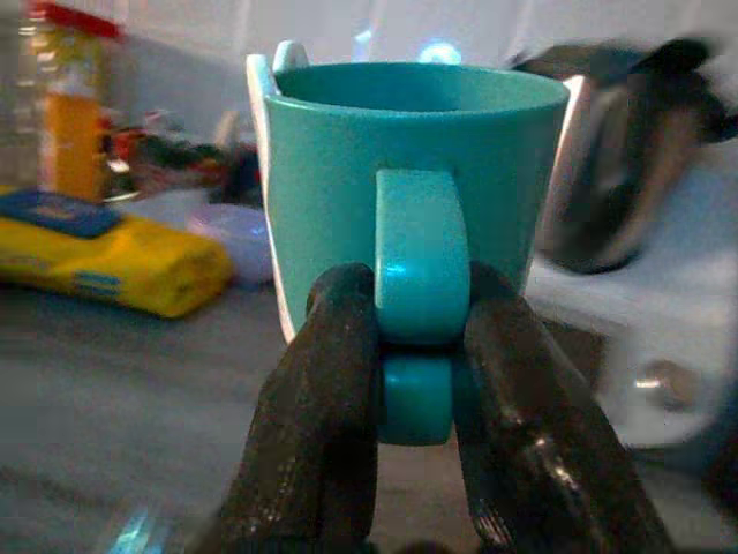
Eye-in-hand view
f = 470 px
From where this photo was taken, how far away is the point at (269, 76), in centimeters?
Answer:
11.5 centimeters from the camera.
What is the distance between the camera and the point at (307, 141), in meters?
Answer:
That's 0.099 meters.
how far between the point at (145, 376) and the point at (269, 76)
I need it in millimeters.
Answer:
I'd say 268 millimeters.
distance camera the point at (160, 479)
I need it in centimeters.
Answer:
About 23.9 centimeters from the camera.
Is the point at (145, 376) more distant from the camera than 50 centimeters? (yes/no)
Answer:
No
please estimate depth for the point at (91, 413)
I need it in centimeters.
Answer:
The depth is 27.2 centimeters.
